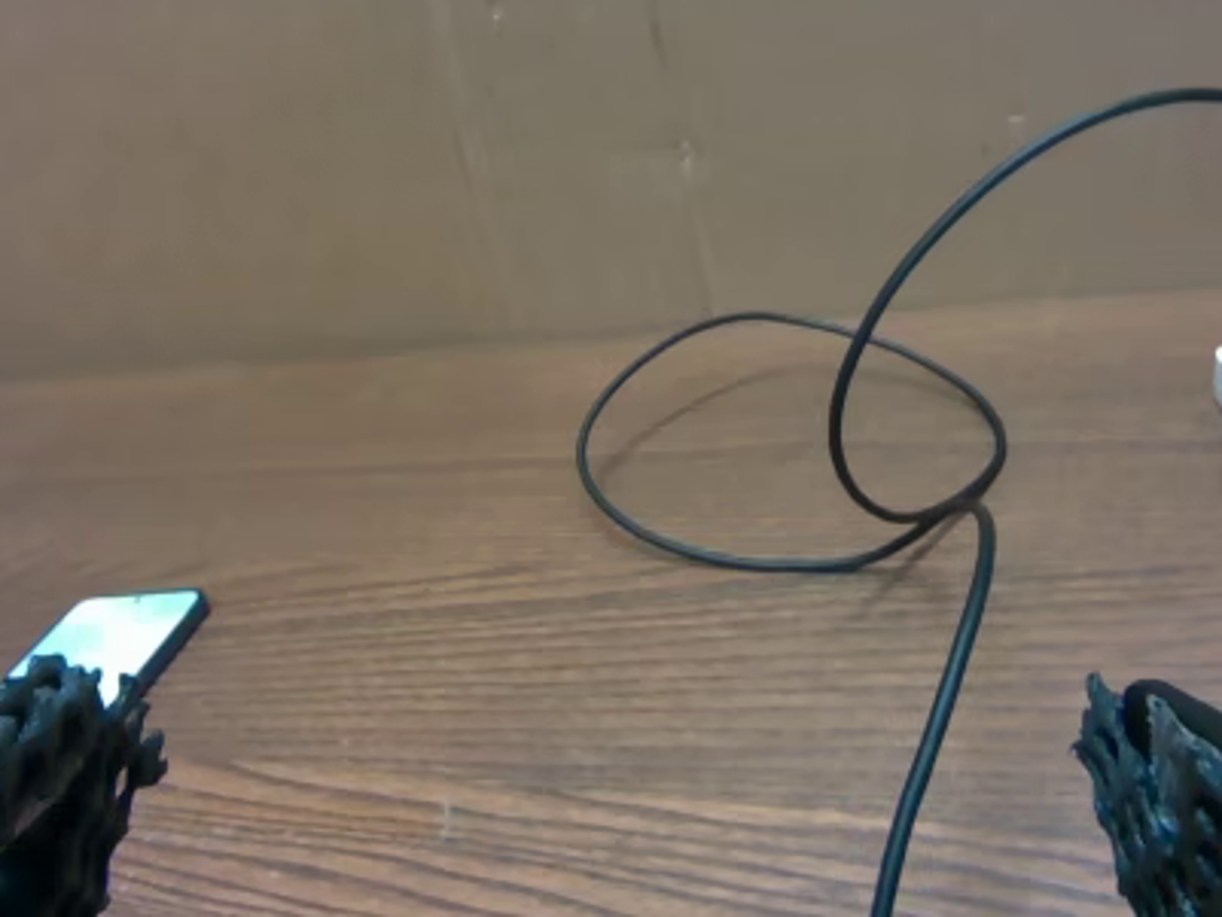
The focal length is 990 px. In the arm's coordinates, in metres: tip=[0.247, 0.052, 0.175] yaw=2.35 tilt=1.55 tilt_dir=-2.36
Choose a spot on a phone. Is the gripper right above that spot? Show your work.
Phone: pixel (123, 641)
Spot straight below the gripper: below the image
Error right in the image ≈ -0.273 m
Error up in the image ≈ 0.273 m
Image right, in the arm's axes = (cos(yaw), sin(yaw)) = (cos(2.35), sin(2.35)) = (-0.703, 0.711)
Image up, in the arm's axes = (-sin(yaw), cos(yaw)) = (-0.711, -0.703)
Move = error right · image right + error up · image up = -0.273 · (-0.703, 0.711) + 0.273 · (-0.711, -0.703) = (-0.002, -0.386) m
Target = tip + move = (0.247, 0.052) + (-0.002, -0.386) = (0.245, -0.334) m
Length of the move = √((-0.002)² + (-0.386)²) = 0.386 m
Lined up (within 0.02 m)? 0.386 ≥ 0.02, so no
